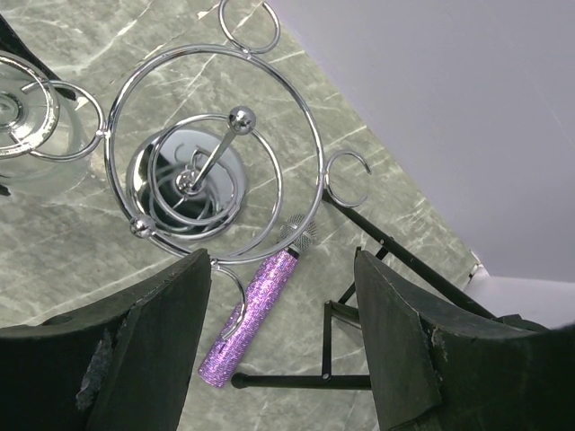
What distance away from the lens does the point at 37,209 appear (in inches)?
15.32

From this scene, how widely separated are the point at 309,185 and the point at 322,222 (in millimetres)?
58

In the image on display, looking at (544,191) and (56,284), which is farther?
(544,191)

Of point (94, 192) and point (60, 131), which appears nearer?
point (60, 131)

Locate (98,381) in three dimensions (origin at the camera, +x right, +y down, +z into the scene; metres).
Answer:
(-0.037, 0.032, 0.066)

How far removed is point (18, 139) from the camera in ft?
0.600

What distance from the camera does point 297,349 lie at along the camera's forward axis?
49.6 cm

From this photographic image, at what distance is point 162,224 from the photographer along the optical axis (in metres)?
0.425

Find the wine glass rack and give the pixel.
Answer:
(184, 175)

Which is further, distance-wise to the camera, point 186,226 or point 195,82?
point 195,82

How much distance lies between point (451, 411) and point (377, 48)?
472 millimetres

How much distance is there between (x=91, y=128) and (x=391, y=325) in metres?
0.439

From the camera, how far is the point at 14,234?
0.380m

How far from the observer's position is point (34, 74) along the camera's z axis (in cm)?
18.9

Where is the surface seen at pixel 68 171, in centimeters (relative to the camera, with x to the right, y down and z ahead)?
(-13.6, -2.5, 21.1)

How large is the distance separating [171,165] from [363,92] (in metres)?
0.298

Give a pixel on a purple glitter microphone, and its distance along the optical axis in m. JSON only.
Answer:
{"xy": [247, 314], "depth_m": 0.441}

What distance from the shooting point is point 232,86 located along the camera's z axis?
487 millimetres

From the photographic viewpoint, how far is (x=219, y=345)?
1.407 feet
